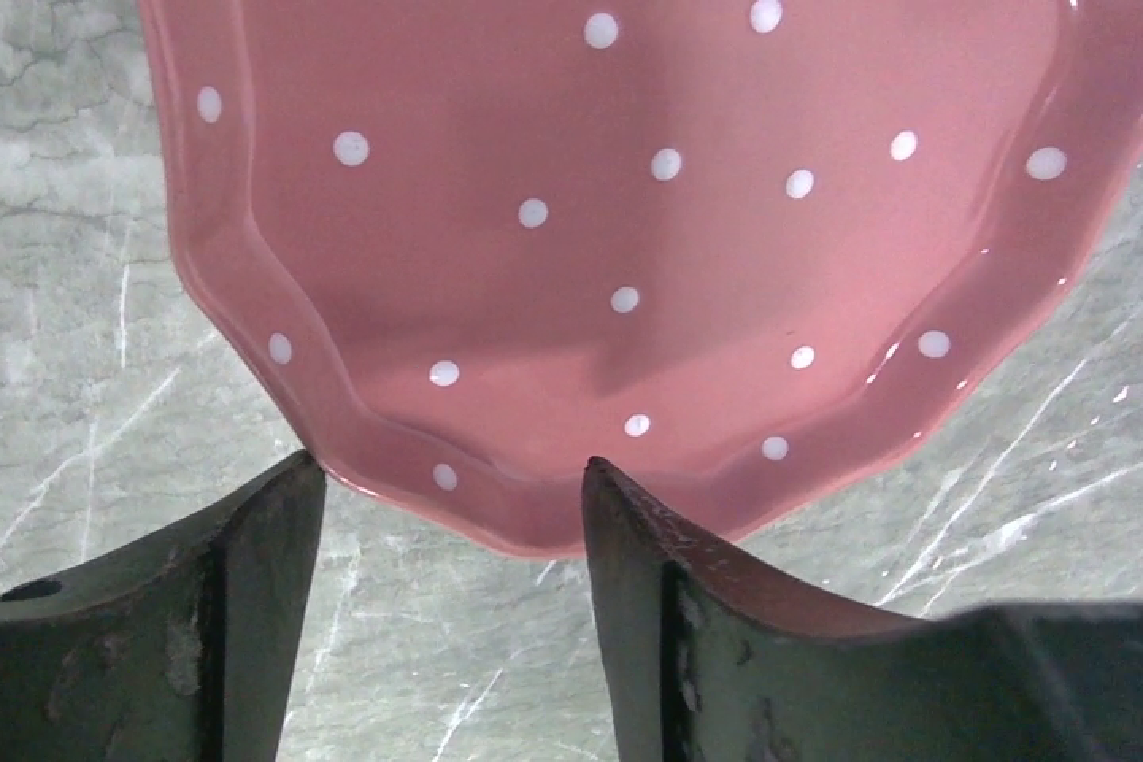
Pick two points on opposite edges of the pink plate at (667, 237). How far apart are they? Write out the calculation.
True span ≈ 19.9 cm
Opposite edges: (183, 278), (1073, 278)
Span in pixels = 1073 - 183 = 890 px
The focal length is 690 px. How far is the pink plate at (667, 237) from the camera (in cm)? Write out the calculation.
Depth = focal length * true span / span in pixels = 690 * 19.9 / 890 = 15.4 cm
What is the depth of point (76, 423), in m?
0.197
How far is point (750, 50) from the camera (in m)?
0.142
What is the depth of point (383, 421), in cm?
16.4
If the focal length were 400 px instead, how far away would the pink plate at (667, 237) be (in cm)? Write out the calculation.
Depth = focal length * true span / span in pixels = 400 * 19.9 / 890 = 8.9 cm
